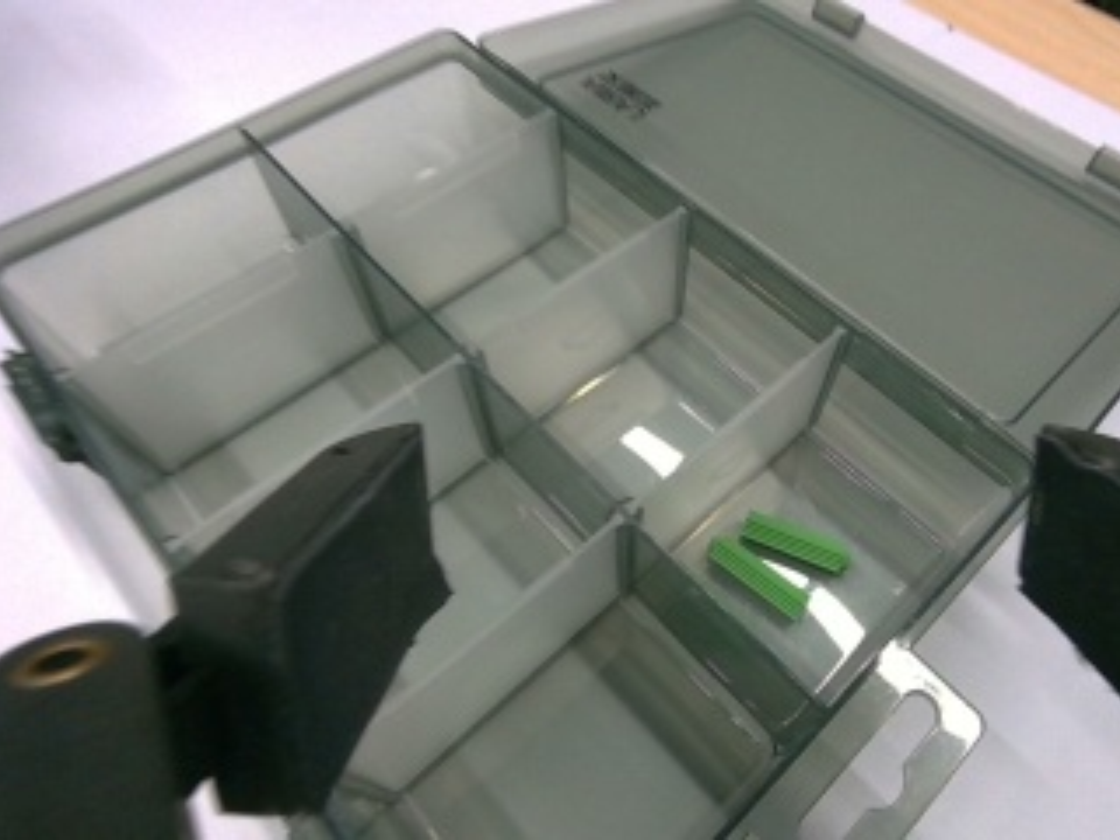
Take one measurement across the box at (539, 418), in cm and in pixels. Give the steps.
Real span ~ 24.5 cm
Edges: (36, 418), (1097, 418)
Apparent span = 1097 - 36 = 1061 px
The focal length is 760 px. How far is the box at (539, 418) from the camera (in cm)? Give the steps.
Distance from the camera = focal length * real span / apparent span = 760 * 24.5 / 1061 = 17.5 cm
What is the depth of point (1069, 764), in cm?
15.7
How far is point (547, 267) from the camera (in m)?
0.223
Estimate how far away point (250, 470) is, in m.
0.185
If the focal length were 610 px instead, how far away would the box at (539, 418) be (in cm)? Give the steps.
Distance from the camera = focal length * real span / apparent span = 610 * 24.5 / 1061 = 14.1 cm
